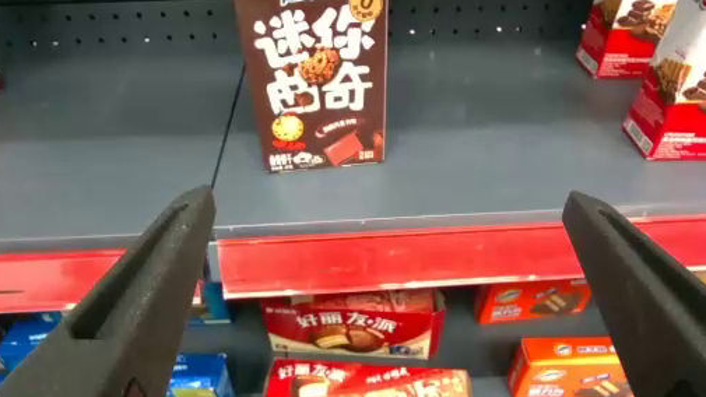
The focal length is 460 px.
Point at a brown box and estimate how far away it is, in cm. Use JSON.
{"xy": [311, 7], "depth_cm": 25.9}
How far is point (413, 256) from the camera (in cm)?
29.5
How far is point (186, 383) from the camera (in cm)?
50.7
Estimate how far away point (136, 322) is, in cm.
7.9
